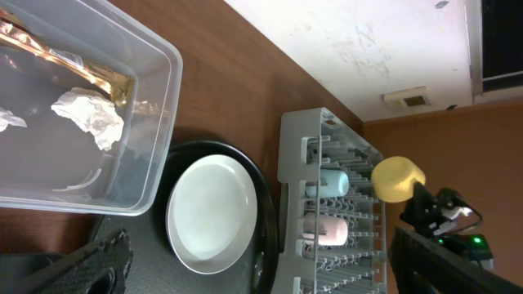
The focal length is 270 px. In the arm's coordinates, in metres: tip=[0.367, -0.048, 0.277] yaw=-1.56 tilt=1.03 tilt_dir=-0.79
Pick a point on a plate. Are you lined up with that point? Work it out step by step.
Plate: pixel (211, 205)
Spot straight below the gripper: (78, 213)
Error right in the picture ≈ 0.219 m
Error up in the picture ≈ 0.001 m
Picture right, in the arm's axes = (cos(yaw), sin(yaw)) = (cos(-1.56), sin(-1.56)) = (0.011, -1.000)
Picture up, in the arm's axes = (-sin(yaw), cos(yaw)) = (1.000, 0.011)
Move = error right × picture right + error up × picture up = 0.219 × (0.011, -1.000) + 0.001 × (1.000, 0.011) = (0.003, -0.219) m
Goal = tip + move = (0.367, -0.048) + (0.003, -0.219) = (0.370, -0.267) m
Distance to move = √(0.003² + (-0.219)²) = 0.219 m
Lined up (within 0.02 m)? 0.219 ≥ 0.02, so no
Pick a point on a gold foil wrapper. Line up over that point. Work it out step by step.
Gold foil wrapper: pixel (115, 82)
Spot straight below the gripper: (78, 213)
Error right in the picture ≈ 0.039 m
Error up in the picture ≈ 0.147 m
Picture right, in the arm's axes = (cos(yaw), sin(yaw)) = (cos(-1.56), sin(-1.56)) = (0.011, -1.000)
Picture up, in the arm's axes = (-sin(yaw), cos(yaw)) = (1.000, 0.011)
Move = error right × picture right + error up × picture up = 0.039 × (0.011, -1.000) + 0.147 × (1.000, 0.011) = (0.147, -0.037) m
Goal = tip + move = (0.367, -0.048) + (0.147, -0.037) = (0.514, -0.085) m
Distance to move = √(0.147² + (-0.037)²) = 0.152 m
Lined up before moving (within 0.02 m)? 0.152 ≥ 0.02, so no
